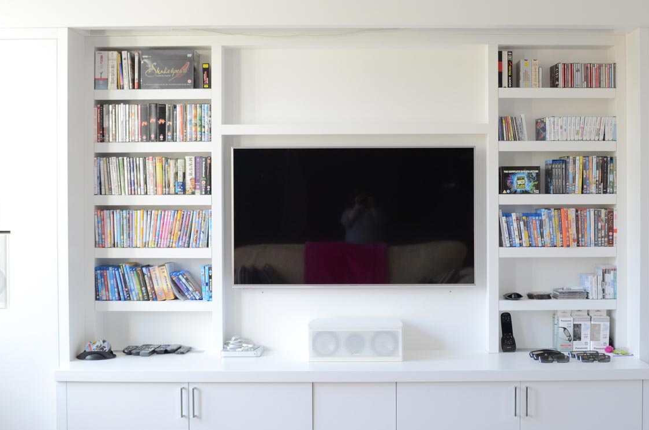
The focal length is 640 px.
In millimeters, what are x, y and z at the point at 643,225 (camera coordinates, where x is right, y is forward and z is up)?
(1694, 3302, -58)

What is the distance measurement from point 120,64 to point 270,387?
6.34 feet

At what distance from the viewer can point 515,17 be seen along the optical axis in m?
3.27

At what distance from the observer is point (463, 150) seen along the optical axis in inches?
137

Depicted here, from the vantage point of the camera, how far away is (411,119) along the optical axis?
142 inches

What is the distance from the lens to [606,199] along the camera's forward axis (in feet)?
11.3

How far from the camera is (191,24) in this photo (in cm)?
336

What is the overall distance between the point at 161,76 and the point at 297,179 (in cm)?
94

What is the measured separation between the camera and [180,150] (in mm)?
3543

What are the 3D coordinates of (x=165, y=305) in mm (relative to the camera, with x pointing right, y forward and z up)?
(-871, 3571, -497)

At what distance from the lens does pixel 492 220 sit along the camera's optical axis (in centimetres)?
348

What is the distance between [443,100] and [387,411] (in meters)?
1.72

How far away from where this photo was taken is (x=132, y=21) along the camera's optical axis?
11.0ft

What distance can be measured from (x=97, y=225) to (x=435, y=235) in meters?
1.88

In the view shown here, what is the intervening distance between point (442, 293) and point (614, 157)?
1228 millimetres

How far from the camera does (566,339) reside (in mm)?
3497

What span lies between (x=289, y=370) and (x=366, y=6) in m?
1.91

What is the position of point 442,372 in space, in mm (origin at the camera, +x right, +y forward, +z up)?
(589, 3163, -782)
